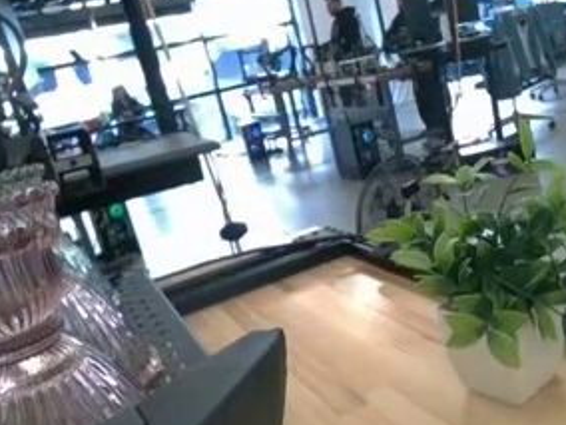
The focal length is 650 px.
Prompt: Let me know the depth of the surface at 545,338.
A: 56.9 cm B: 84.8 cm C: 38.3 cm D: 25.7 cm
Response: C

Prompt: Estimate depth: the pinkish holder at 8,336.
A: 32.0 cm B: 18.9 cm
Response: B

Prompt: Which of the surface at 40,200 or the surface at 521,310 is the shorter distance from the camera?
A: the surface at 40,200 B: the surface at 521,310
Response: A

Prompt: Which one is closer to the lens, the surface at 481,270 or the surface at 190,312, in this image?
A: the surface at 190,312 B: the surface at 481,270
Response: B

